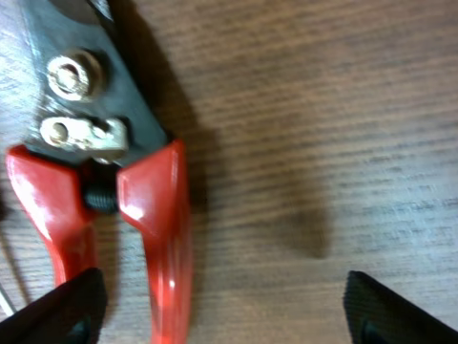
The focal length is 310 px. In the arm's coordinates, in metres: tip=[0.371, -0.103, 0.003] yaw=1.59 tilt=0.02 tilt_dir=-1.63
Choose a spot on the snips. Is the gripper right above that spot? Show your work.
Snips: pixel (129, 200)
Where the gripper would land: (226, 249)
Offset right in the image ≈ -0.026 m
Offset up in the image ≈ 0.028 m
Image right, in the arm's axes = (cos(yaw), sin(yaw)) = (cos(1.59), sin(1.59)) = (-0.019, 1.000)
Image up, in the arm's axes = (-sin(yaw), cos(yaw)) = (-1.000, -0.019)
Move = offset right · image right + offset up · image up = -0.026 · (-0.019, 1.000) + 0.028 · (-1.000, -0.019) = (-0.028, -0.027) m
New position = tip + move = (0.371, -0.103) + (-0.028, -0.027) = (0.343, -0.130) m
Length of the move = √((-0.028)² + (-0.027)²) = 0.039 m
Lined up (within 0.02 m)? 0.039 ≥ 0.02, so no
